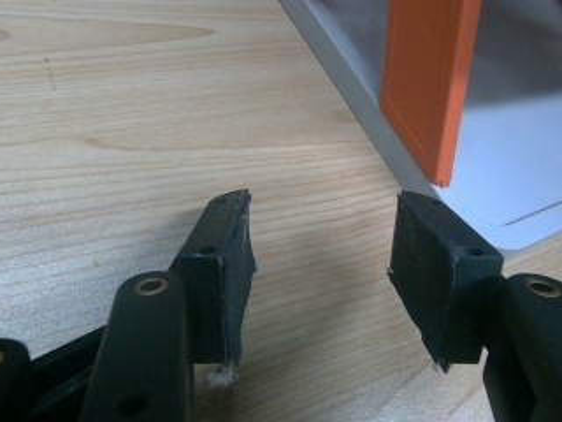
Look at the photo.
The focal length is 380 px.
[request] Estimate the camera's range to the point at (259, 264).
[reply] around 11.0 centimeters
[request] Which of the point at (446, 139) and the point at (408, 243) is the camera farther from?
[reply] the point at (446, 139)
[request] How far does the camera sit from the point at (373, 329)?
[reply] around 10.9 centimeters
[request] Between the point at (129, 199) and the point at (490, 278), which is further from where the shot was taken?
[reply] the point at (129, 199)
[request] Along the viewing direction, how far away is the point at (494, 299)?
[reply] around 7.1 centimeters
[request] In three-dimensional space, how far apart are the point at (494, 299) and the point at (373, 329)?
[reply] around 4.4 centimeters
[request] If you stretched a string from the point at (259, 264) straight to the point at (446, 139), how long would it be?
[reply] around 7.3 centimeters
